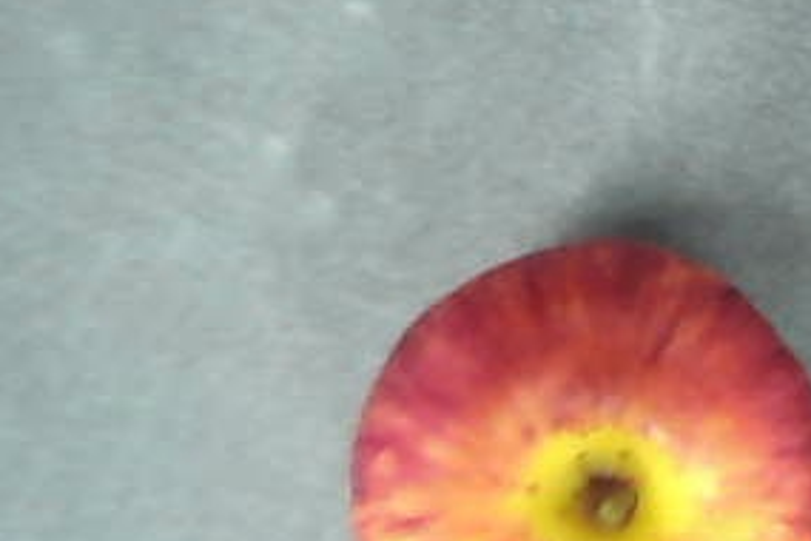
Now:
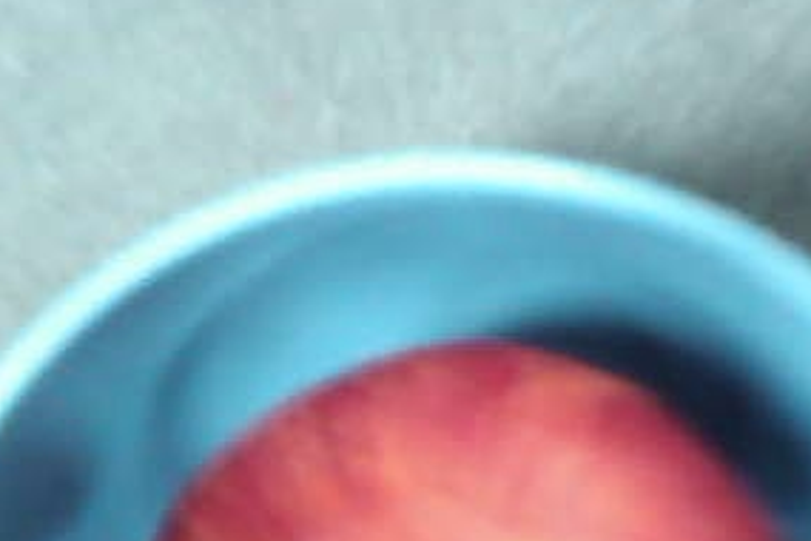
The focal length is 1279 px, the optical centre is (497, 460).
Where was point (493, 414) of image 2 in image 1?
moved
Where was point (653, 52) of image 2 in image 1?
out of view
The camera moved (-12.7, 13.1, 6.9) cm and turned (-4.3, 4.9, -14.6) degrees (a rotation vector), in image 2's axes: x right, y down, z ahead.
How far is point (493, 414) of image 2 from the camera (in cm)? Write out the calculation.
In image 1: it moved, so can't triangulate
Depth ≈ 12.2 cm
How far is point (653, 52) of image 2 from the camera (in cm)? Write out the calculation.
In image 1: out of view, so can't triangulate
Depth ≈ 17.7 cm
